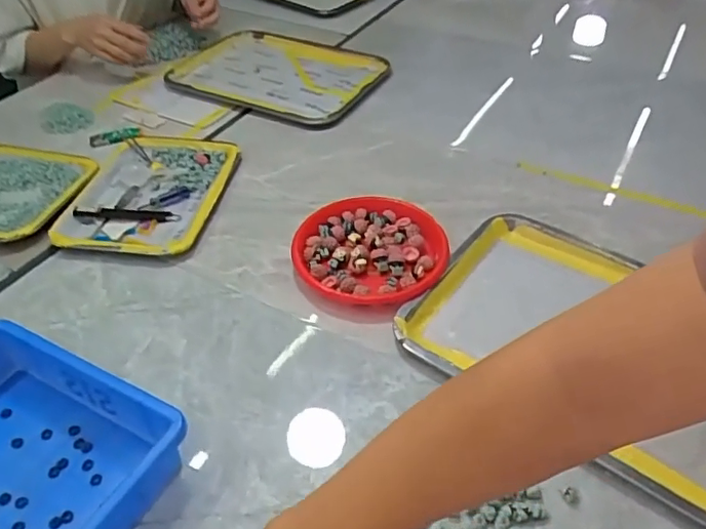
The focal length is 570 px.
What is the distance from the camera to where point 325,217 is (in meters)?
0.722

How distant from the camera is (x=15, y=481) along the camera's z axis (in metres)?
0.491

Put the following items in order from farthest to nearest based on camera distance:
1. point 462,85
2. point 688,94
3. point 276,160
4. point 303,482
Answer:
point 462,85
point 688,94
point 276,160
point 303,482

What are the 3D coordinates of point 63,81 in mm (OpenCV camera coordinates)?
(-496, -313, 980)

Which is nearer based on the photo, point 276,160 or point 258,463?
point 258,463

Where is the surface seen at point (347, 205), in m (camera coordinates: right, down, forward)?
(-0.007, -0.075, 0.731)

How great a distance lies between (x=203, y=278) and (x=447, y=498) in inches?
17.15

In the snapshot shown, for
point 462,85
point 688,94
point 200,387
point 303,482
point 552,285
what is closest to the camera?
point 303,482

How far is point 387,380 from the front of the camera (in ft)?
1.848

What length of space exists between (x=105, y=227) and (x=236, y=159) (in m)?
0.205

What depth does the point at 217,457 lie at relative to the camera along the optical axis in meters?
0.505

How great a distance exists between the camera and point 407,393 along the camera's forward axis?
55.5 centimetres

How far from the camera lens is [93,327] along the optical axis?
622 mm

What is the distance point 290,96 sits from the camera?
0.964 meters

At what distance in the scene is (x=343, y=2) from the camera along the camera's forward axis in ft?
4.112

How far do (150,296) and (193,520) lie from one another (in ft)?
0.891

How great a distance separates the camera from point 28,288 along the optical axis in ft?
2.167

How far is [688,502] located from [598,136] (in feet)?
2.514

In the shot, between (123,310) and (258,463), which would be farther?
(123,310)

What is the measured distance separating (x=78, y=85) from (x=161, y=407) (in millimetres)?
742

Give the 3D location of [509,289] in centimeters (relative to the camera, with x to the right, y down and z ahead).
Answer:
(17.4, 2.8, 63.7)

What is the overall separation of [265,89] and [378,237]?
1.444 ft

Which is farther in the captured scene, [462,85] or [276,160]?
[462,85]
